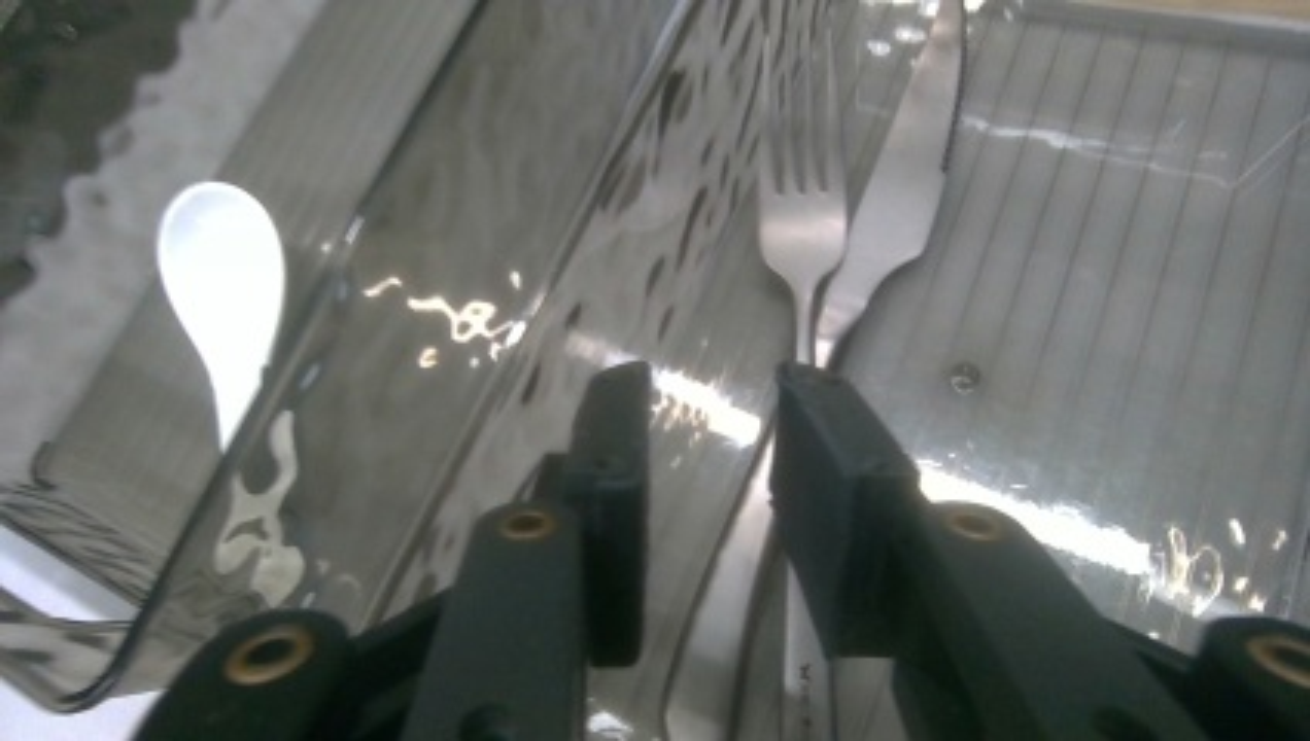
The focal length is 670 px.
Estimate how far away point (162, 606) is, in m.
0.117
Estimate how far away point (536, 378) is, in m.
0.127
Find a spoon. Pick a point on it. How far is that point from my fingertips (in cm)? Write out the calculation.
Where the fingertips would meet: pixel (707, 410), depth ~ 11.2 cm
Spoon: pixel (220, 245), depth ~ 21.4 cm
Ahead = object depth - fingertip depth = 21.4 - 11.2 = 10.2 cm
Right of the fingertips ~ -14.7 cm
Down from the fingertips ~ -4.7 cm
Distance = sqrt(ahead**2 + right**2 + down**2) = sqrt(10.2**2 + (-14.7)**2 + (-4.7)**2) = 18.5 cm
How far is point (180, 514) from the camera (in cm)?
20.9
